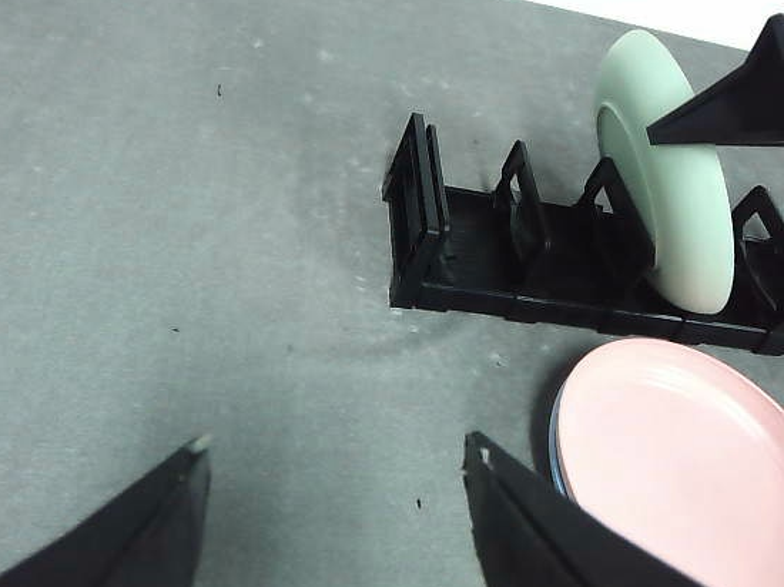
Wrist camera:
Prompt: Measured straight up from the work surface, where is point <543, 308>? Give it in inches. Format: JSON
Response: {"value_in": 0.7}

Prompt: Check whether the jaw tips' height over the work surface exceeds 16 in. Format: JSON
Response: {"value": false}

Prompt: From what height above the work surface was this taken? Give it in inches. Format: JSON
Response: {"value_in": 13.7}

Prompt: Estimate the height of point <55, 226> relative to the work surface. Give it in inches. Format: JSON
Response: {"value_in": 0.0}

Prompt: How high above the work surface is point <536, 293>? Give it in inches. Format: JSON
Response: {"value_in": 0.9}

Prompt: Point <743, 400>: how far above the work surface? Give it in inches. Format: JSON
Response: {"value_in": 0.6}

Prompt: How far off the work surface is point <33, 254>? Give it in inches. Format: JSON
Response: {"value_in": 0.0}

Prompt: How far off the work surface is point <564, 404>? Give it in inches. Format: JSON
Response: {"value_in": 0.8}

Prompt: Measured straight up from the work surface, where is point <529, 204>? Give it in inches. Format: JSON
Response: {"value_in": 2.1}

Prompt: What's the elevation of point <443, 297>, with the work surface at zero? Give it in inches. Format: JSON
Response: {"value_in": 0.6}

